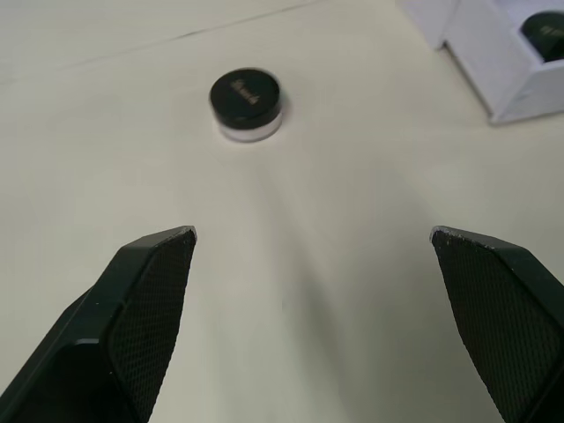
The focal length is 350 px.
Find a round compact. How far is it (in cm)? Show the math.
Position in the image: (245, 101)
Endpoints: (245, 69), (245, 141)
Span in the image = 141 - 69 = 72 px
Physical span ~ 5.8 cm
Distance from the camera = focal length * physical span / span in the image = 350 * 5.8 / 72 = 28.2 cm
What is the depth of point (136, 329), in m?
0.06
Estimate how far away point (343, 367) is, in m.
0.19
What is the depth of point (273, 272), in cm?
22.1
